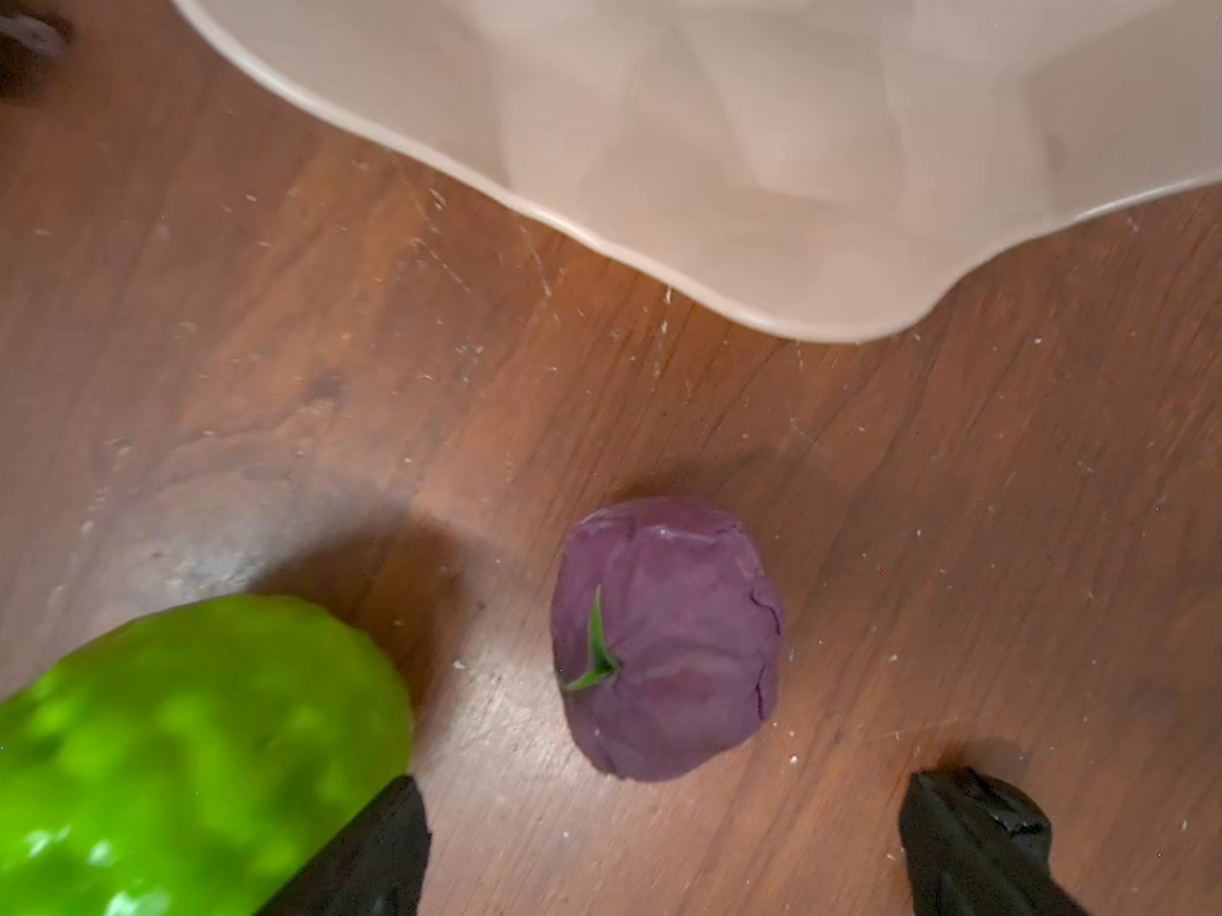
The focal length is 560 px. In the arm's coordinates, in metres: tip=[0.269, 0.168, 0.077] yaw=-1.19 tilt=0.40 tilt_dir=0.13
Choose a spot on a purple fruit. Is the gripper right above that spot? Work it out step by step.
Purple fruit: pixel (666, 604)
Spot straight below the gripper: (652, 752)
Gap right in the picture ~ 0.003 m
Gap up in the picture ~ 0.028 m
Picture right, in the arm's axes = (cos(yaw), sin(yaw)) = (cos(-1.19), sin(-1.19)) = (0.372, -0.928)
Picture up, in the arm's axes = (-sin(yaw), cos(yaw)) = (0.928, 0.372)
Move = gap right * picture right + gap up * picture up = 0.003 * (0.372, -0.928) + 0.028 * (0.928, 0.372) = (0.027, 0.008) m
New position = tip + move = (0.269, 0.168) + (0.027, 0.008) = (0.296, 0.176) m
Length of the move = sqrt(0.027**2 + 0.008**2) = 0.028 m
Lined up (within 0.02 m)? 0.028 >= 0.02, so no
